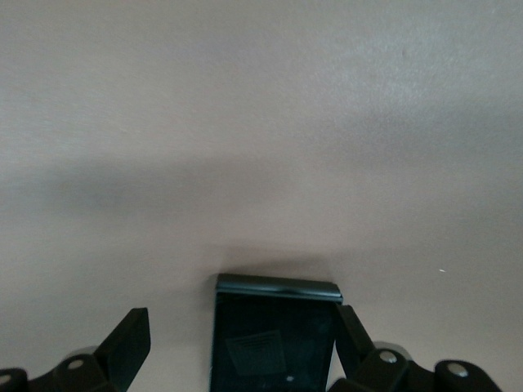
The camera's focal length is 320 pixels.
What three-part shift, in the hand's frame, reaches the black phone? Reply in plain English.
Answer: Estimate: 17 mm to the right, 12 mm down and 1 mm back.
